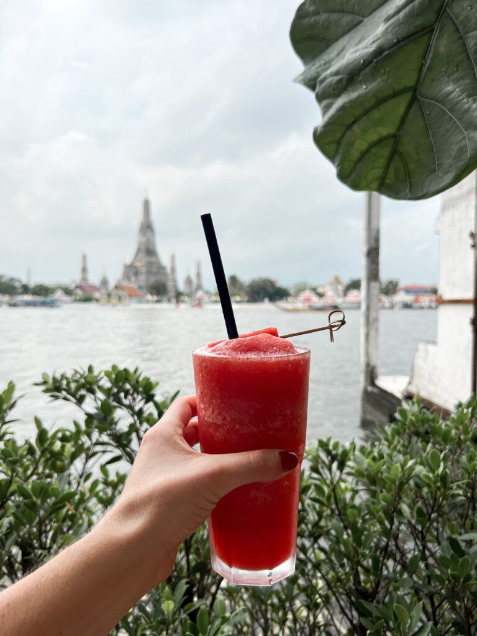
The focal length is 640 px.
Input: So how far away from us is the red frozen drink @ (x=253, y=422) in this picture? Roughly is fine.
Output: I'd estimate 0.43 m.
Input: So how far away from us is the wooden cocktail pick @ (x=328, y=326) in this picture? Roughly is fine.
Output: I'd estimate 0.44 m.
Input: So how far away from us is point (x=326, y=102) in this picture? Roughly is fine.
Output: I'd estimate 0.41 m.
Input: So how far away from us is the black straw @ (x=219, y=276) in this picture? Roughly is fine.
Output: I'd estimate 0.46 m.
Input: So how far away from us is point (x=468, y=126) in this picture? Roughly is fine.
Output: I'd estimate 0.38 m.
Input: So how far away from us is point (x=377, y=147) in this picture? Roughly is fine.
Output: I'd estimate 0.40 m.
